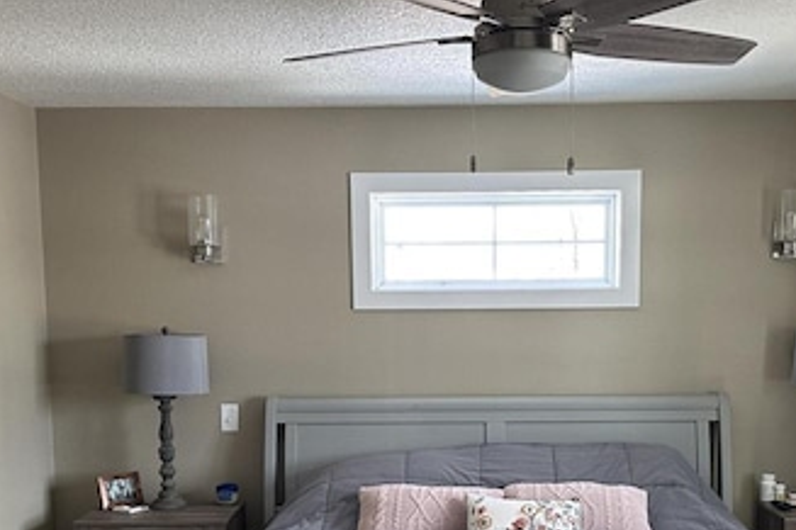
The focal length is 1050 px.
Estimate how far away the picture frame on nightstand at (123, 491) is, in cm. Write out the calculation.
Opposite edges: (97, 491), (143, 491)
Physical span ≈ 20.0 cm
Span in pixels = 143 - 97 = 46 px
Depth = focal length · physical span / span in pixels = 1050 · 20.0 / 46 = 456.5 cm
